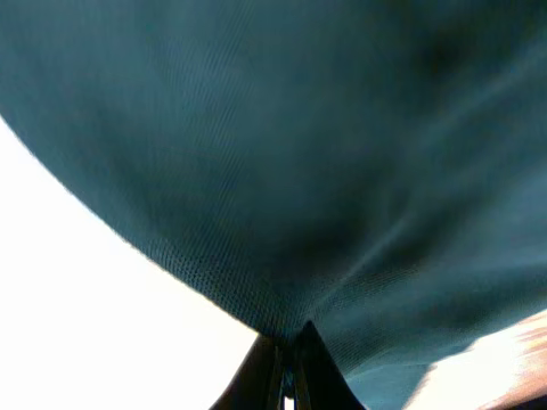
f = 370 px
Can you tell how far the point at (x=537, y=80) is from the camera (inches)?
5.1 inches
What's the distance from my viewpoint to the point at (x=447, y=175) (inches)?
5.8 inches
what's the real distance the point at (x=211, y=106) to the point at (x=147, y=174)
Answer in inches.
1.2 inches
